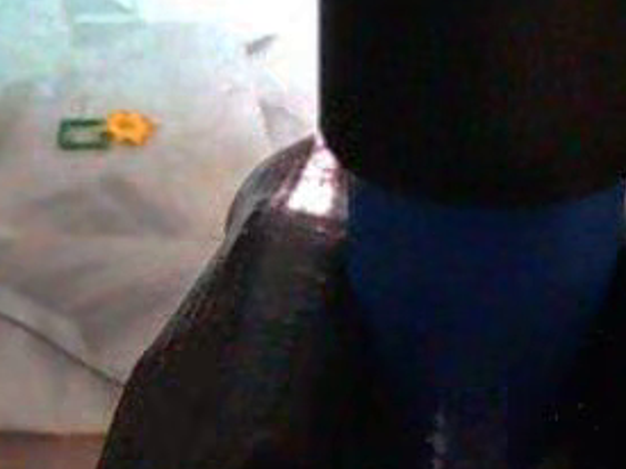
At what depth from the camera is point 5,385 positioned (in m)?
1.10

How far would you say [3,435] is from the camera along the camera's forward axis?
3.463 feet

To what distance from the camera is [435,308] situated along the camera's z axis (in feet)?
0.21

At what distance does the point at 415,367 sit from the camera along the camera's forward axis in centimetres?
7.0

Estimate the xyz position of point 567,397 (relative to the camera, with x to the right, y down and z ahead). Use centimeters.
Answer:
(2.0, 1.3, 7.3)

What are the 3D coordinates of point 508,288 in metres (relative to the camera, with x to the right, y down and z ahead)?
(0.013, 0.004, 0.064)

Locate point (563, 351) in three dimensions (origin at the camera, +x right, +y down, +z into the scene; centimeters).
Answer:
(1.9, 0.9, 6.9)

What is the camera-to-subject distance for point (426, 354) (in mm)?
68

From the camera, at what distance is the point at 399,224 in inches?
2.50

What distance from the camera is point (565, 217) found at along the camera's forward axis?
0.06 meters

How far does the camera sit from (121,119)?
1520 mm

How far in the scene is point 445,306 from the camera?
0.07 m
